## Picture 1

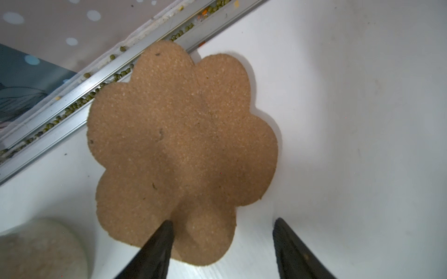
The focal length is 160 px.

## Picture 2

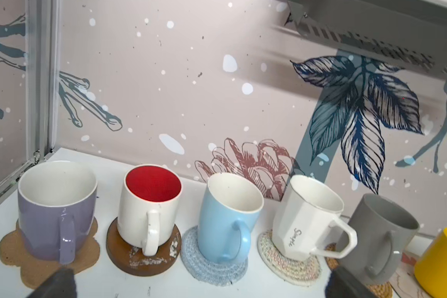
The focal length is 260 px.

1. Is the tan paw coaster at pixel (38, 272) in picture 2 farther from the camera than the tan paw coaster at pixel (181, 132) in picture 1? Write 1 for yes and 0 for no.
1
